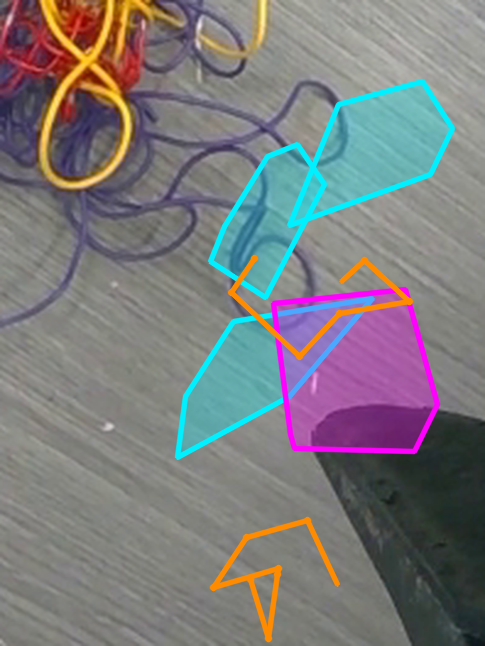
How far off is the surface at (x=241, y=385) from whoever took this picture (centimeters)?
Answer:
36.1
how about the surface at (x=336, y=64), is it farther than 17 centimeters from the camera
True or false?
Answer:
True
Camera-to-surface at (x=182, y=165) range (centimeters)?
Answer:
33.9
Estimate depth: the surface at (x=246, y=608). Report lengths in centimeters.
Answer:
37.8
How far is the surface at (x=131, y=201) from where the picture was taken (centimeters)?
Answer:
33.8
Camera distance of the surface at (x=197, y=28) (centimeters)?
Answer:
33.0
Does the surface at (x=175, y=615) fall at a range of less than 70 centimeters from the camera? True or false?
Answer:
True
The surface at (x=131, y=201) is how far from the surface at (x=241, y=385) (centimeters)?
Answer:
7.1
